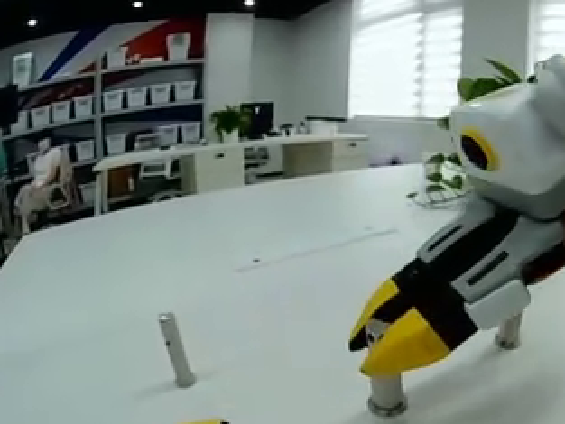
More than 0.5 m between the camera and the held pin located at column 389, row 397? Return a boolean. false
More than 3 m between the camera and the surface at column 347, row 40? Return a boolean. true
More than 10 m between the camera and the surface at column 186, row 125? Return a boolean. false
